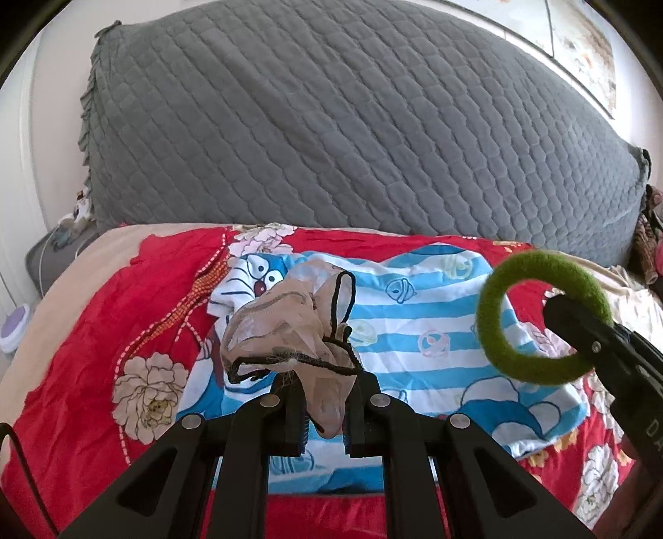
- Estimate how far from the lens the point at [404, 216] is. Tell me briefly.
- Looking through the camera, the point at [404, 216] is about 489 mm away.
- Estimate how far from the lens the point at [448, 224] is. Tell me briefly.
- Looking through the camera, the point at [448, 224] is about 498 mm away.
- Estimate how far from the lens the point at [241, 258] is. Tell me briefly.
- Looking through the camera, the point at [241, 258] is about 286 mm away.
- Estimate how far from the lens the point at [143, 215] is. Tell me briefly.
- Looking through the camera, the point at [143, 215] is about 457 mm away.
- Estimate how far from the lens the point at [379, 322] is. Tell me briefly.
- Looking through the camera, the point at [379, 322] is about 272 mm away.
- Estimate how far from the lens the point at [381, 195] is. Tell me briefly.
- Looking through the camera, the point at [381, 195] is about 468 mm away.
